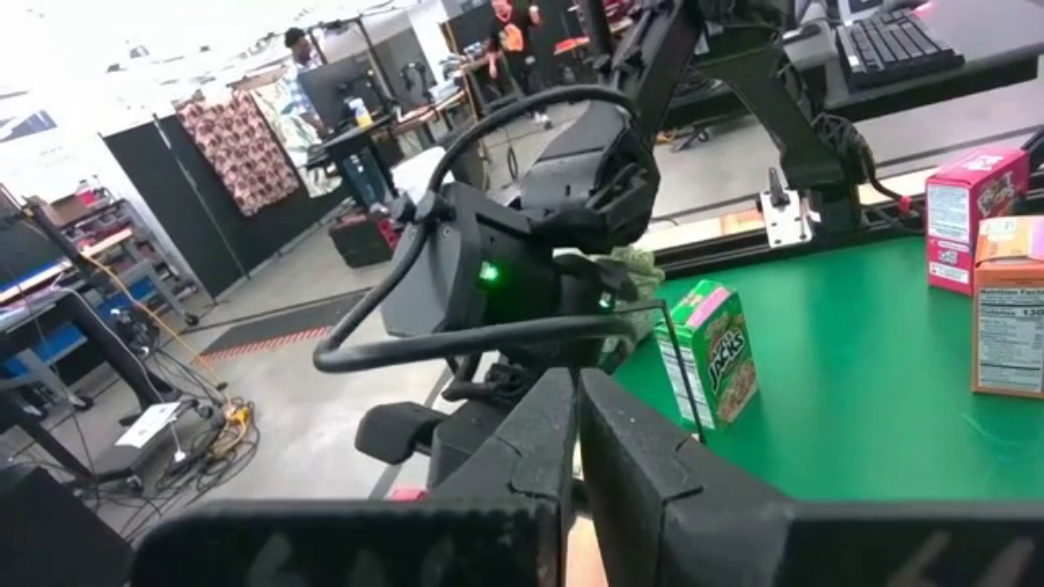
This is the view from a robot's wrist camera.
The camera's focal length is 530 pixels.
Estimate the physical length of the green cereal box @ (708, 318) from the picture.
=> 5.0 in, roughly.
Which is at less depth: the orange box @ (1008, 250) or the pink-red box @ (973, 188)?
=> The orange box is nearer.
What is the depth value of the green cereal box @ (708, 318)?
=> The green cereal box @ (708, 318) sits about 17.4 in away.
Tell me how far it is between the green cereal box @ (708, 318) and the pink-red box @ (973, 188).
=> That's roughly 10.4 in.
